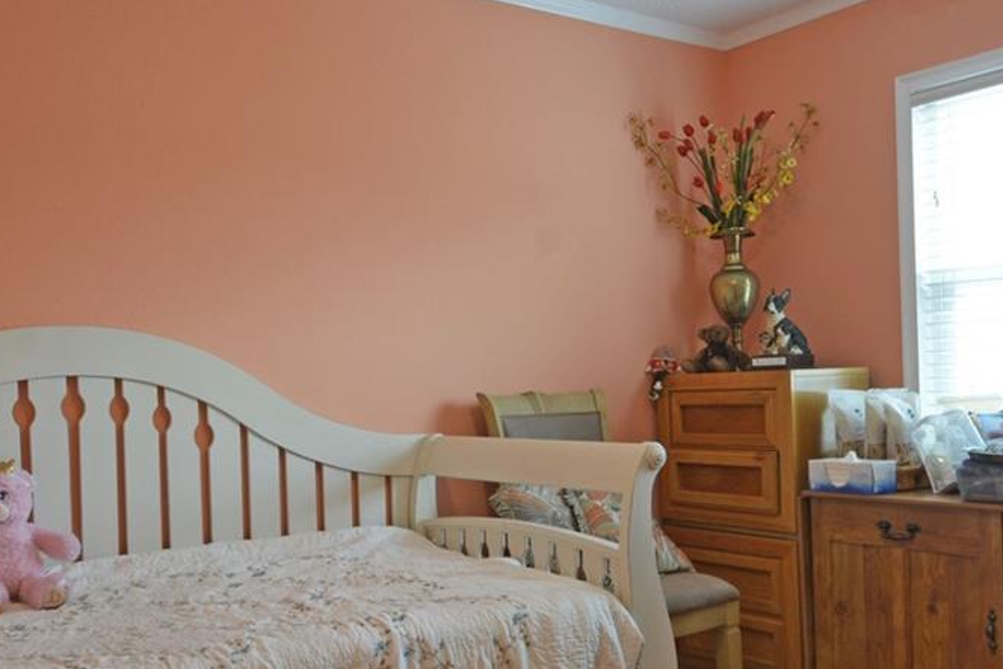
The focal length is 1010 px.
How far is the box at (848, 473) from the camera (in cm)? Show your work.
Edge pixels: (807, 475), (898, 475)
Physical size ≈ 28.5 cm
Apparent size = 898 − 807 = 91 px
Distance = focal length × physical size ÷ apparent size = 1010 × 28.5 ÷ 91 = 316.3 cm
